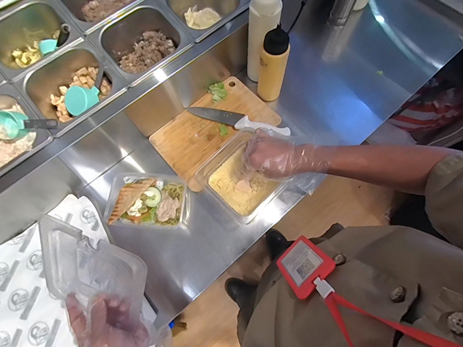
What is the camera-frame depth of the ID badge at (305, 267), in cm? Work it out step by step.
Edge pixels: (331, 258), (296, 296)
Actual span parallel to the image plane: about 8.0 cm
Span in the image = sqrt((331 - 296)^2 + (296 - 258)^2) = 52 px
Focal length: about 230 px
Depth = focal length * actual span / span in the image = 230 * 8.0 / 52 = 35.4 cm
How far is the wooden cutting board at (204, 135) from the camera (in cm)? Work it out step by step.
Edge pixels: (170, 166), (256, 95)
Actual span parallel to the image plane: about 29.0 cm
Span in the image = sqrt((256 - 170)^2 + (166 - 95)^2) = 112 px
Depth = focal length * actual span / span in the image = 230 * 29.0 / 112 = 59.6 cm
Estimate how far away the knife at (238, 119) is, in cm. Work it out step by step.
Edge pixels: (186, 108), (290, 134)
Actual span parallel to the image plane: about 27.5 cm
Span in the image = sqrt((290 - 186)^2 + (134 - 108)^2) = 107 px
Depth = focal length * actual span / span in the image = 230 * 27.5 / 107 = 59.1 cm
